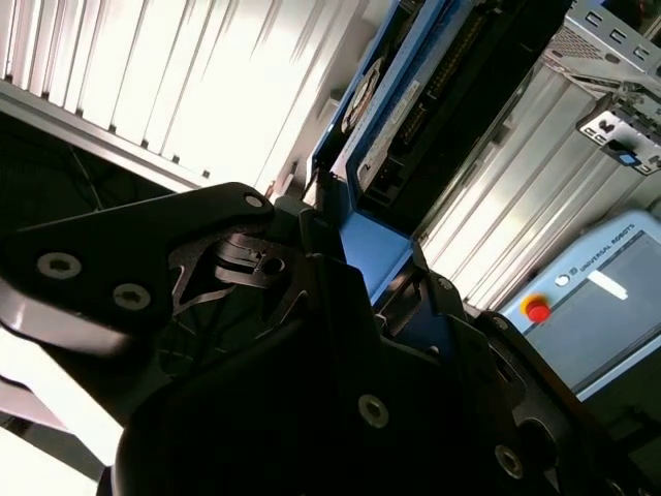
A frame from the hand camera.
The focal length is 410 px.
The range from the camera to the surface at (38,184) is 138.0 cm.
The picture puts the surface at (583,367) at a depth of 60.2 cm.
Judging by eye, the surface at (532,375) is 10.7 cm from the camera.
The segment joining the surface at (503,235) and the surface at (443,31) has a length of 46.9 cm.
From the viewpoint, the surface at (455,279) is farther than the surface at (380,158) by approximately 44.6 cm.
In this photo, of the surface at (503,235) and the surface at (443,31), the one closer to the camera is the surface at (443,31).
